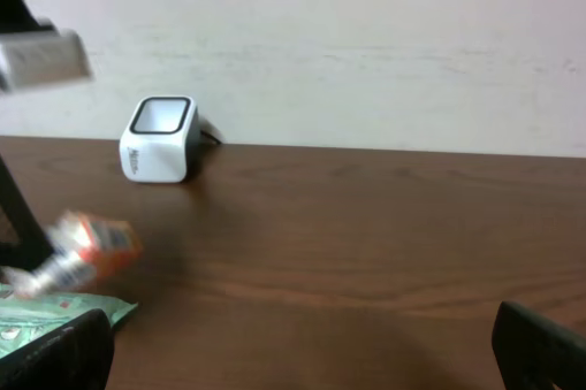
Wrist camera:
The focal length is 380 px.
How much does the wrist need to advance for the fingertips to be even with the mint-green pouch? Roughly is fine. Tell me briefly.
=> 5 inches along the approach axis.
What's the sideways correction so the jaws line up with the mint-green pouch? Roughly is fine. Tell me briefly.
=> About 8 inches to the left.
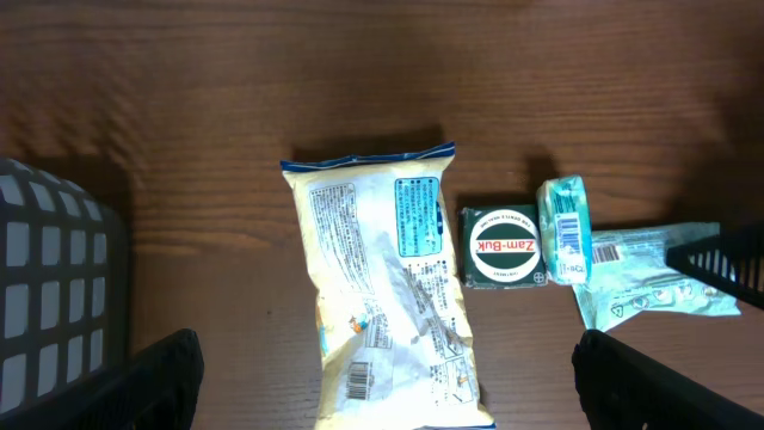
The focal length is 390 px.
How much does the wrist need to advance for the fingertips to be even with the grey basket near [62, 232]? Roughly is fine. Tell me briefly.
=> 5 inches along the approach axis.
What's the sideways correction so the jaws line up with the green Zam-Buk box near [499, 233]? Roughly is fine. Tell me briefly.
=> About 3 inches to the right.
